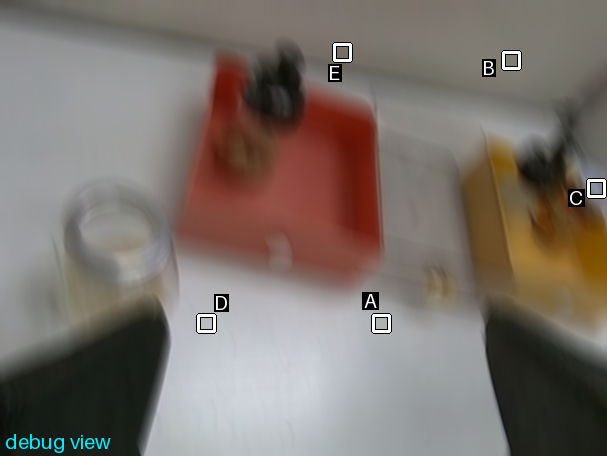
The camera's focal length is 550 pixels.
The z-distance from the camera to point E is 72.2 cm.
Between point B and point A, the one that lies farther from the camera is point B.
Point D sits 46.4 cm from the camera.
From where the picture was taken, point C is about 63.7 cm away.
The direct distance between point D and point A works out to 17.3 cm.
